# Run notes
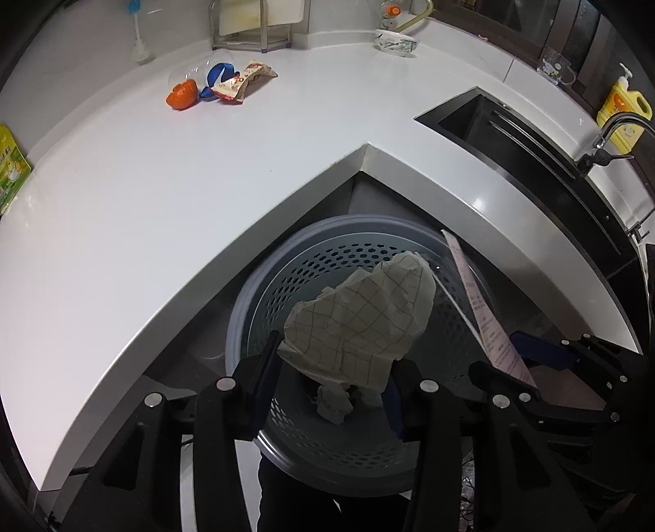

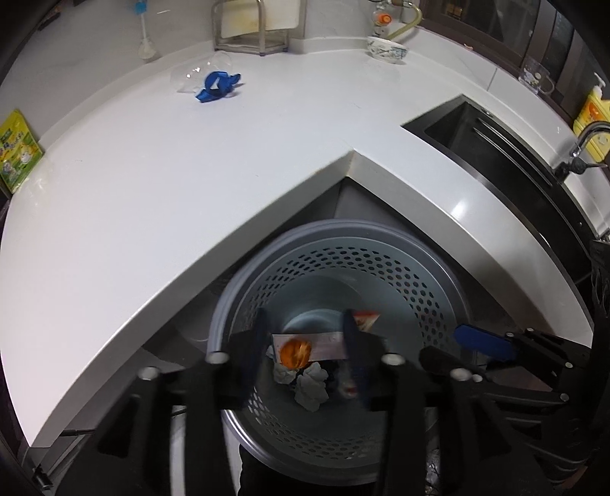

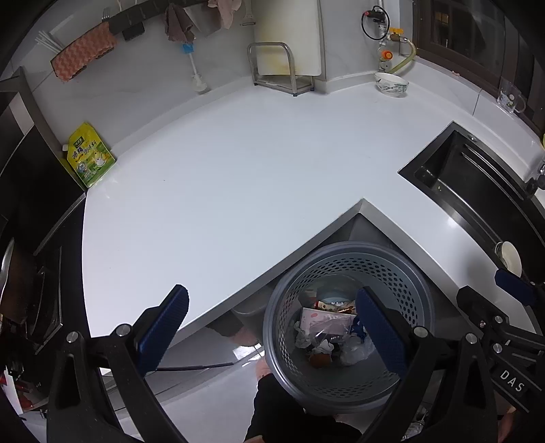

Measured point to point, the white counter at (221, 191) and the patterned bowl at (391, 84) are 57.4 centimeters apart.
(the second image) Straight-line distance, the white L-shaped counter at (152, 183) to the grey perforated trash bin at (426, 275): 29.2 centimeters.
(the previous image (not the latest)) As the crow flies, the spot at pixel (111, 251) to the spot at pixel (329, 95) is 30.4 centimeters.
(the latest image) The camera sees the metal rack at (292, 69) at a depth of 43.3 centimeters.
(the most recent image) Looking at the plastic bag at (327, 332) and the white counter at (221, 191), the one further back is the plastic bag.
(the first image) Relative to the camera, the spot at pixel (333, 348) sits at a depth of 9.3 centimeters.
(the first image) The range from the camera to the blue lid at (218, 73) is 20.2 centimeters.
